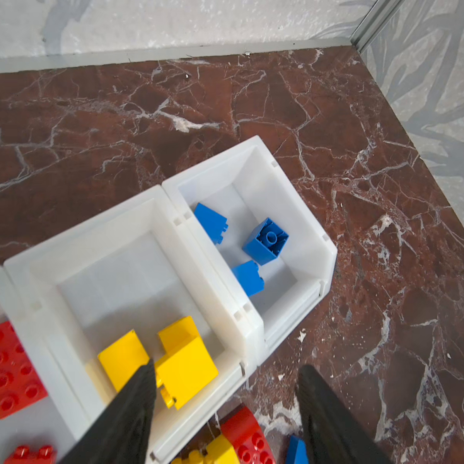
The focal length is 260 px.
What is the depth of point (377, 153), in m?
0.464
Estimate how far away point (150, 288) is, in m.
0.270
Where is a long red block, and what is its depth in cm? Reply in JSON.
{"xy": [15, 381], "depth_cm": 20.1}
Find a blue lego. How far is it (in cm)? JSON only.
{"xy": [213, 223], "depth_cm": 29.7}
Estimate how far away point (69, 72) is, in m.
0.319
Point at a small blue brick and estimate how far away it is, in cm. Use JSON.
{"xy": [246, 271], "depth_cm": 27.5}
